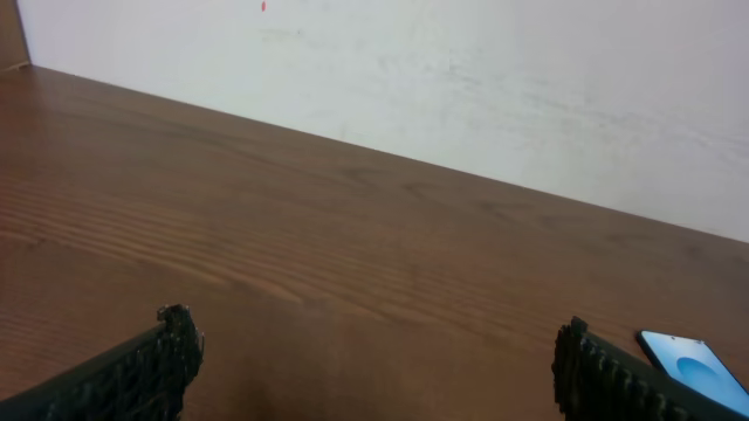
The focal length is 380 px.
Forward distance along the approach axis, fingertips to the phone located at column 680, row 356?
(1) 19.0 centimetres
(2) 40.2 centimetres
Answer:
(1)
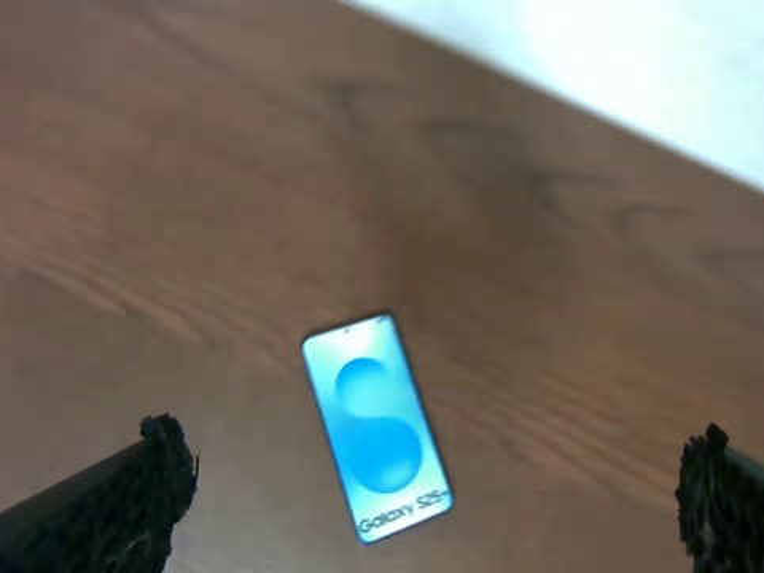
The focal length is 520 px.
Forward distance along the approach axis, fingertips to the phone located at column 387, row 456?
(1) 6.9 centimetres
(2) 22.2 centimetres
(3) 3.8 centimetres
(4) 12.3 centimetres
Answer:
(2)
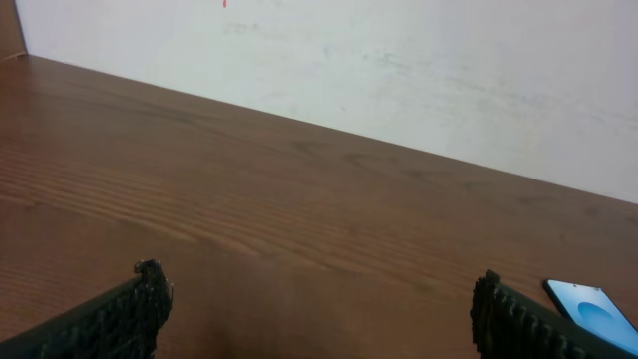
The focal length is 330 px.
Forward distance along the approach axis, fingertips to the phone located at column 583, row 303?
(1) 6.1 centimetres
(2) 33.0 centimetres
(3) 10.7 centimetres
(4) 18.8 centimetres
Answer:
(4)
